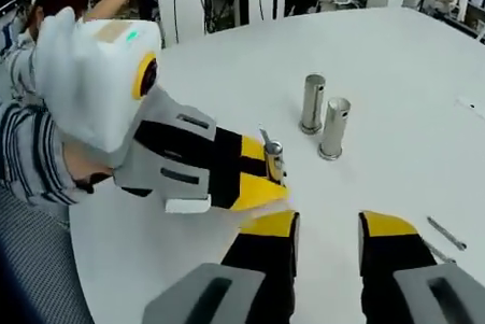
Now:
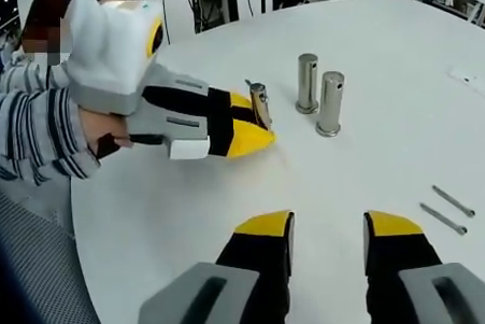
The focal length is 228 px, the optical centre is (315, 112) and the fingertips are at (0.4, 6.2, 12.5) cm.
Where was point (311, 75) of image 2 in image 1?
[317, 98]
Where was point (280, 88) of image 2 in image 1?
[284, 105]
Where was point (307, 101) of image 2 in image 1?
[310, 122]
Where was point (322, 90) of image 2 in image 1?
[327, 115]
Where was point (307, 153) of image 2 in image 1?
[308, 177]
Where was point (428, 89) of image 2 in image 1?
[432, 115]
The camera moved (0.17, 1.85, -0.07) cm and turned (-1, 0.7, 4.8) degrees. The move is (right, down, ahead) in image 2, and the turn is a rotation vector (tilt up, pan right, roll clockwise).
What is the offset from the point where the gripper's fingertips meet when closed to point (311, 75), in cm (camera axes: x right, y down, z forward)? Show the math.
Same point in image 1: (317, 98)
Lens distortion: small
Corrected for the turn = (317, 98) rotated by (1, -0.7, -4.8) degrees = (313, 94)
Disparity in y = 94 - 75 = 19 px
Pixels from centre = 94 - 112 = -18 px
Depth = (focal length * move down - pixels from centre * move ahead) / disparity = (228 * 1.85 - (-18) * (-0.07)) / 19 = (421.8 - 1.26) / 19 = 420.54 / 19 = 22.1 cm
Right of the camera = (x - centre x) * depth / focal length = (311 - 315) * 22.1 / 228 = -0.4 cm
Down from the camera = (y - centre y) * depth / focal length = (75 - 112) * 22.1 / 228 = -3.6 cm
From the fingertips = (right, down, depth) - fingertips = (-0.4, -3.6, 22.1) - (0.4, 6.2, 12.5) = (-0.8, -9.8, 9.6) cm
Would closing now pinch that exact spot? no
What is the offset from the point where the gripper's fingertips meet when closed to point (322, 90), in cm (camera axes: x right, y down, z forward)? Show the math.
Same point in image 1: (327, 115)
Lens distortion: small
Corrected for the turn = (327, 115) rotated by (1, -0.7, -4.8) degrees = (324, 110)
Disparity in y = 110 - 90 = 20 px
Pixels from centre = 110 - 112 = -2 px
Depth = (focal length * move down - pixels from centre * move ahead) / disparity = (228 * 1.85 - (-2) * (-0.07)) / 20 = (421.8 - 0.14) / 20 = 421.66 / 20 = 21.1 cm
Right of the camera = (x - centre x) * depth / focal length = (322 - 315) * 21.1 / 228 = 0.6 cm
Down from the camera = (y - centre y) * depth / focal length = (90 - 112) * 21.1 / 228 = -2.0 cm
From the fingertips = (right, down, depth) - fingertips = (0.6, -2.0, 21.1) - (0.4, 6.2, 12.5) = (0.2, -8.2, 8.6) cm
Would closing now pinch that exact spot? no
